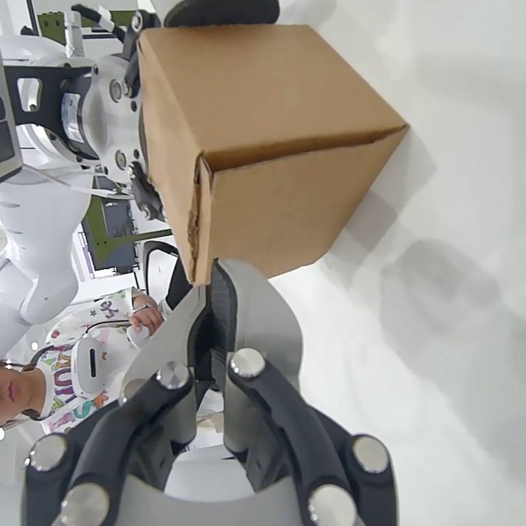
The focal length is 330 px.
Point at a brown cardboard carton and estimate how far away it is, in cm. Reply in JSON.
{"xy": [267, 138], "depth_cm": 10.3}
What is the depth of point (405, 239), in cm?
13.1
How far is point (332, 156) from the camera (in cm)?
11.3
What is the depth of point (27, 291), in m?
0.453
